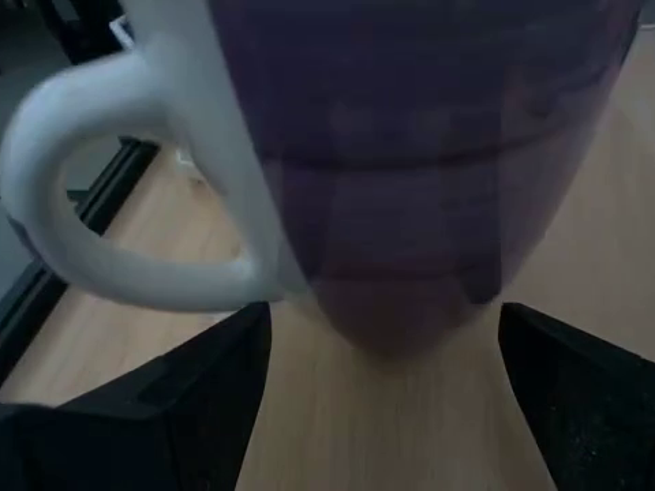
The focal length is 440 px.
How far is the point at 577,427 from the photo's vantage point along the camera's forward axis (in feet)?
0.245

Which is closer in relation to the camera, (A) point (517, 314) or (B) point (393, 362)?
(A) point (517, 314)

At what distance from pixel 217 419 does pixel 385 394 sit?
0.176 feet

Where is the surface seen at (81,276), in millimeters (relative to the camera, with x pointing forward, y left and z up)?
(93, 50, -6)

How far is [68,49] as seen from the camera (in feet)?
8.667

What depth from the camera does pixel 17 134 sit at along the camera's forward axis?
0.077 metres

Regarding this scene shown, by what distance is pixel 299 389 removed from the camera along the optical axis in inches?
4.73

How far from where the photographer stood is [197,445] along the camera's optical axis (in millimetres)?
68

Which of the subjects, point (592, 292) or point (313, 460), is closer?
point (313, 460)

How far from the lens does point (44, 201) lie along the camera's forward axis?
0.083 meters

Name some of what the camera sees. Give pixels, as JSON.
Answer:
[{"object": "lavender mug", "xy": [419, 162]}, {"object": "white handle", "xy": [92, 191]}]

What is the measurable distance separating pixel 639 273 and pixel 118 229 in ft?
1.267

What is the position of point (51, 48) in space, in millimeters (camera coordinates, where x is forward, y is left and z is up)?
(3012, 1818, 1301)

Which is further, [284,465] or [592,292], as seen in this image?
[592,292]

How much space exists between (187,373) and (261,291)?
3.3 cm

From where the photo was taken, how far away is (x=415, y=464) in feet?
0.336

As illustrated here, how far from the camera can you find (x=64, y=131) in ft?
0.251

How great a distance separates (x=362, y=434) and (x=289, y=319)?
42 mm
